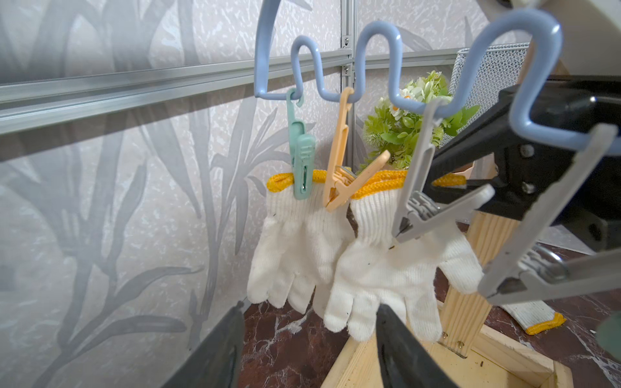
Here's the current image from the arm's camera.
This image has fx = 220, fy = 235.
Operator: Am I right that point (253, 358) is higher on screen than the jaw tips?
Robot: no
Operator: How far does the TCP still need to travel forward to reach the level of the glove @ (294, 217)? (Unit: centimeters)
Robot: 10.8
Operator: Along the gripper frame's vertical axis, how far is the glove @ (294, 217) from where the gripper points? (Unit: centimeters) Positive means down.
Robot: 2.2
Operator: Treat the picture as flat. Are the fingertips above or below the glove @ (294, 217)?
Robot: below
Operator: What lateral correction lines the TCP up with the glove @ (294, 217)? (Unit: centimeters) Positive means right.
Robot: -1.4
